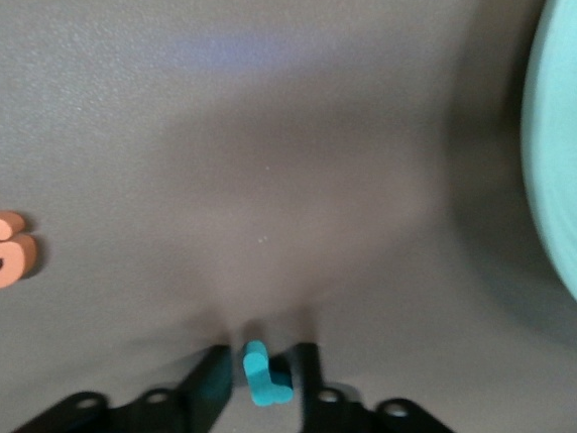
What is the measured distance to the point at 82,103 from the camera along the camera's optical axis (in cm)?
12.5

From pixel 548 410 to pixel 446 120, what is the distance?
13.8 cm

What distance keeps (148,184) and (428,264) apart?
10.5 centimetres

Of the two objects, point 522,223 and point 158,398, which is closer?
point 158,398

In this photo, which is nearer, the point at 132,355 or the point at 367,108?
the point at 367,108

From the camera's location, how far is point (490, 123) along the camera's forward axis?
13.3 cm

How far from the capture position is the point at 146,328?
0.485 feet

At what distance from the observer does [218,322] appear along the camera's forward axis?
149 mm

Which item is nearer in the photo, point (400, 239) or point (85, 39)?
point (85, 39)

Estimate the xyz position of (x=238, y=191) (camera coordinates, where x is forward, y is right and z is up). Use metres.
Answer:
(0.135, -0.017, 0.009)

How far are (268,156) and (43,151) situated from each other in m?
0.074

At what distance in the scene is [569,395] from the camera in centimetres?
16.7

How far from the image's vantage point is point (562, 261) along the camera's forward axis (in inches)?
4.68

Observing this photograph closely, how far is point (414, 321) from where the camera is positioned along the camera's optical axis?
0.502 ft

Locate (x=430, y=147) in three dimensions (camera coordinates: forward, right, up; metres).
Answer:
(0.134, 0.049, 0.024)

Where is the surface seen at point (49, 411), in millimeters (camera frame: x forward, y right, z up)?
(105, -66, -54)

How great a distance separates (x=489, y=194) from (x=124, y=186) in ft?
0.421

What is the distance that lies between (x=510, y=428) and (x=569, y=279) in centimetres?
9.1

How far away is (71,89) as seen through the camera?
0.406 feet

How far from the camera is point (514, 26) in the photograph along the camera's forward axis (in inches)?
4.93

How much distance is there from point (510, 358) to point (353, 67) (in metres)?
0.134
